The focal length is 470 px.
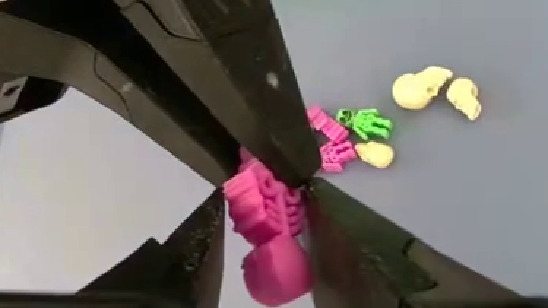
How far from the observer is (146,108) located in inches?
4.23

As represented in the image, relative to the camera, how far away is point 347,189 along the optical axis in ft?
1.012

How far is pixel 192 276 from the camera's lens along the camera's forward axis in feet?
0.210

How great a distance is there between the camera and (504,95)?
11.12 inches

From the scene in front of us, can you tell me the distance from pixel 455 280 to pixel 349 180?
0.242m

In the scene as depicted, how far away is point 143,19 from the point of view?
0.095 meters

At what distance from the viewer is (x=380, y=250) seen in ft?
0.249

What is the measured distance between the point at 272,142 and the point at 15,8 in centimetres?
6.7

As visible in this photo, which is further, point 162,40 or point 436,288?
point 162,40

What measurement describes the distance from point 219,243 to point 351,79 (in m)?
0.260

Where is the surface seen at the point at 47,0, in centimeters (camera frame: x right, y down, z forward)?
(-5.5, -3.7, 10.6)

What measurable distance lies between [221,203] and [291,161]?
19 mm

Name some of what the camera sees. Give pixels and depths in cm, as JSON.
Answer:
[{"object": "magenta trinket", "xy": [263, 237], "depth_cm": 10.0}]

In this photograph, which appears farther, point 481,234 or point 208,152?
point 481,234

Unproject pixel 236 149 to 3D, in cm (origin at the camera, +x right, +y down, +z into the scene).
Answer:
(-0.9, -0.1, 11.2)

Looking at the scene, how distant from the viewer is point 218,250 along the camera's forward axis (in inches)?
3.41

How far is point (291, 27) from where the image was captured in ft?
1.218
